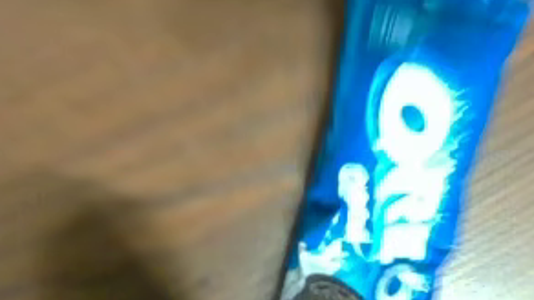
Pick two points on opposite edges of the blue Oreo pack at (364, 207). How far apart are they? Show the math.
True size ≈ 5.2 cm
Opposite edges: (306, 194), (456, 228)
Size in the image = √((456 - 306)² + (228 - 194)²) = 154 px
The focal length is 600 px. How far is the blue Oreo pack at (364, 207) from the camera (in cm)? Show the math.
Distance from the camera = focal length · true size / size in the image = 600 · 5.2 / 154 = 20.3 cm
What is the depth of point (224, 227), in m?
0.223
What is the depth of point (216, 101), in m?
0.219
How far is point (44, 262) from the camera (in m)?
0.224
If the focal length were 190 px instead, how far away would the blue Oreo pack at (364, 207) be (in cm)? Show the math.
Distance from the camera = focal length · true size / size in the image = 190 · 5.2 / 154 = 6.4 cm
